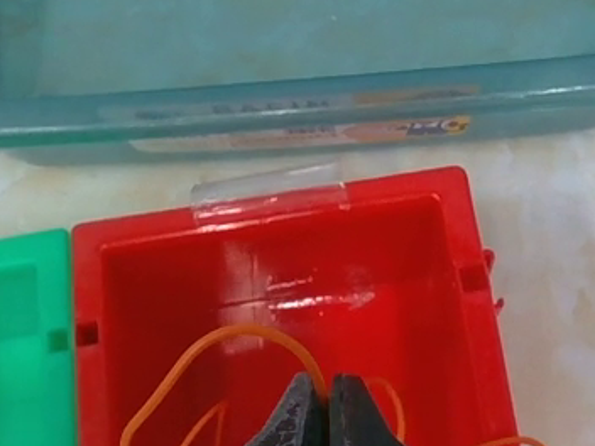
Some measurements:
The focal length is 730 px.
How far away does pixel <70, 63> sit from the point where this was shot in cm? 34.4 cm
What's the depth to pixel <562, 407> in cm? 25.7 cm
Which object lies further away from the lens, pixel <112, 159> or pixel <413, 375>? pixel <112, 159>
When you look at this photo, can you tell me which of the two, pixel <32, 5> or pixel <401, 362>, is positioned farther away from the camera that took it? pixel <32, 5>
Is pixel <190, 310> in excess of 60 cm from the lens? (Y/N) N
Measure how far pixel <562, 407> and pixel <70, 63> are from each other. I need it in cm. 25.8 cm
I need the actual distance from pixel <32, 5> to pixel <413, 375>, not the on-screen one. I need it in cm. 24.7 cm
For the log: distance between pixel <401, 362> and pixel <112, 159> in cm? 14.9 cm
